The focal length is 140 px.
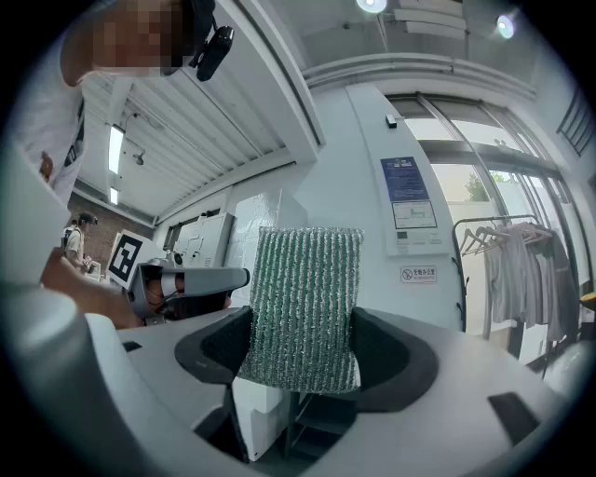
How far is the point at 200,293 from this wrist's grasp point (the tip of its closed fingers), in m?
0.098

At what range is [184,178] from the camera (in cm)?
200.6

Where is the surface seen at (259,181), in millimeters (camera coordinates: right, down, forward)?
(-509, -720, 1688)

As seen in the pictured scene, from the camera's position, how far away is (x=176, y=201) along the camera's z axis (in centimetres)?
262.2

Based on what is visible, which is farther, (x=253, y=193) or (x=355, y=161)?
(x=253, y=193)

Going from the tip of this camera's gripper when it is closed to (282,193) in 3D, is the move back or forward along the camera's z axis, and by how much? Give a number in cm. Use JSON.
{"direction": "forward", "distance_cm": 72.2}

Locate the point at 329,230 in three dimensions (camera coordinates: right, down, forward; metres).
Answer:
(0.022, -0.005, 0.099)

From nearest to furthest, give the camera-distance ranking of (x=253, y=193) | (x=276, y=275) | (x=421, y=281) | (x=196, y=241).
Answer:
(x=276, y=275), (x=421, y=281), (x=196, y=241), (x=253, y=193)

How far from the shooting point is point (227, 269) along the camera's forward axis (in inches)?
5.57

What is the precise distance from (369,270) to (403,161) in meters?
0.997

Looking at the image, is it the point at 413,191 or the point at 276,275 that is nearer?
the point at 276,275

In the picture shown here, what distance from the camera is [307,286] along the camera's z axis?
8.7cm

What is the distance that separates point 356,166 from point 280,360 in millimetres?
1452

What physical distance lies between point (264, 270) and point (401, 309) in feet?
3.256

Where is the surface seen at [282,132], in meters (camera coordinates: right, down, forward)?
(-0.155, -0.981, 1.132)

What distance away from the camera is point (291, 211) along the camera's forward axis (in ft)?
2.957

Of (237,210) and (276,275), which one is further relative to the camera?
(237,210)

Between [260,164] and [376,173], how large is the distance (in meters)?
1.350

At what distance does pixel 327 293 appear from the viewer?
0.085 m

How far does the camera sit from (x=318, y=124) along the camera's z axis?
1250 mm

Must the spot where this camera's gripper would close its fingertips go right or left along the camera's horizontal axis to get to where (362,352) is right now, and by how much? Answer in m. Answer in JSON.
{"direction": "right", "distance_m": 0.044}

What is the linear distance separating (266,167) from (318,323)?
1859 mm

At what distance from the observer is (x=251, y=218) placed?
2.860 ft

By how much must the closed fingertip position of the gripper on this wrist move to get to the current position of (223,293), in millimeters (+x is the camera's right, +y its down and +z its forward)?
(-80, 11, 36)

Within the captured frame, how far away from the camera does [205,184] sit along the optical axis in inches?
85.86

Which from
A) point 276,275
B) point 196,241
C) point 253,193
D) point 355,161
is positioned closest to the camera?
point 276,275
